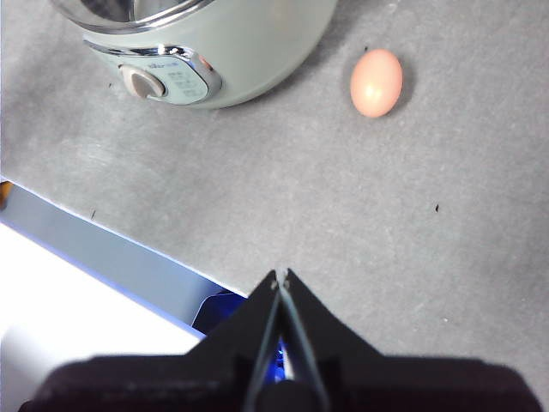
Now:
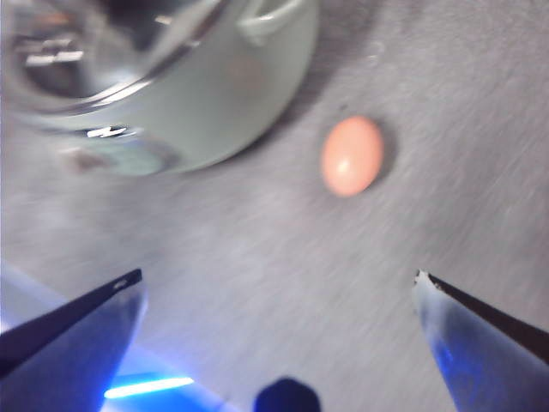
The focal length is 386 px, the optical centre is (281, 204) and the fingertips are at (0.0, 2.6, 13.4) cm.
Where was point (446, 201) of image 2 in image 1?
[460, 120]
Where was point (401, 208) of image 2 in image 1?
[421, 127]
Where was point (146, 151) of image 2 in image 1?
[194, 75]
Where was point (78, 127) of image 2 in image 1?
[135, 47]
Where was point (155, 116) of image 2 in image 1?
[207, 36]
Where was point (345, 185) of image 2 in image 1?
[370, 108]
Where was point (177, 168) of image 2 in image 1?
[220, 98]
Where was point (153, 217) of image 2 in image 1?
[195, 151]
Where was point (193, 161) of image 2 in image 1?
[234, 91]
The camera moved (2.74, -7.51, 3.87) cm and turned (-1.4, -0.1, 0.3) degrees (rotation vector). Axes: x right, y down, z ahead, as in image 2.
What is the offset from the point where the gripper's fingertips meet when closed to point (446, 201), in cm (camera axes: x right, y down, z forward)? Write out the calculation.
Same point in image 1: (460, 120)
Lens distortion: small
Without the rotation = (460, 120) rotated by (1.4, 0.1, -0.3) degrees = (461, 109)
Disparity in y = 109 - 201 = -92 px
Pixels from centre = 109 - 204 = -95 px
Depth = (focal length · move down - pixels from centre · move ahead) / disparity = (386 · (-7.51) - (-95) · 3.87) / (-92) = (-2898.86 - (-367.65)) / (-92) = -2531.21 / (-92) = 27.5 cm
Right of the camera = (x - centre x) · depth / focal length = (446 - 281) · 27.5 / 386 = 11.8 cm
Down from the camera = (y - centre y) · depth / focal length = (201 - 204) · 27.5 / 386 = -0.2 cm
Offset = (right, down, depth) - fingertips = (11.8, -0.2, 27.5) - (0.0, 2.6, 13.4) = (11.8, -2.8, 14.1) cm
Between the fingers? no
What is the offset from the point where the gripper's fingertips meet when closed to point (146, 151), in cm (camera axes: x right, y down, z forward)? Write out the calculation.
Same point in image 1: (194, 75)
Lens distortion: small
Without the rotation = (194, 75) rotated by (1.4, 0.1, -0.3) degrees = (193, 65)
Disparity in y = 65 - 151 = -86 px
Pixels from centre = 65 - 204 = -139 px
Depth = (focal length · move down - pixels from centre · move ahead) / disparity = (386 · (-7.51) - (-139) · 3.87) / (-86) = (-2898.86 - (-537.93)) / (-86) = -2360.93 / (-86) = 27.5 cm
Right of the camera = (x - centre x) · depth / focal length = (146 - 281) · 27.5 / 386 = -9.6 cm
Down from the camera = (y - centre y) · depth / focal length = (151 - 204) · 27.5 / 386 = -3.8 cm
Offset = (right, down, depth) - fingertips = (-9.6, -3.8, 27.5) - (0.0, 2.6, 13.4) = (-9.6, -6.4, 14.1) cm
Between the fingers? no
